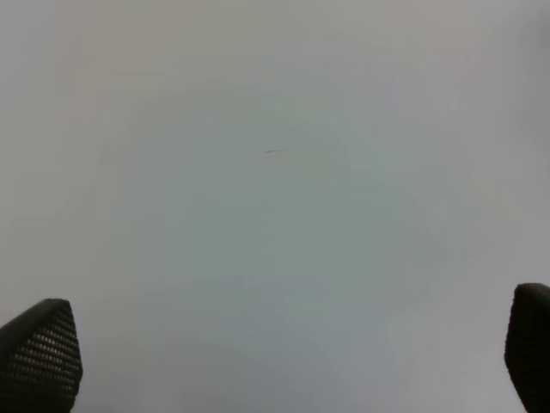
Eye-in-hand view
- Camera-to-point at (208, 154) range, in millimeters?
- 453 mm
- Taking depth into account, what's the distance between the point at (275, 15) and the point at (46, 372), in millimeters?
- 502 mm
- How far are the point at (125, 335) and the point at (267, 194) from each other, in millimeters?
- 153 mm
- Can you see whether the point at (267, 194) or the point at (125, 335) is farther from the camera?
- The point at (267, 194)
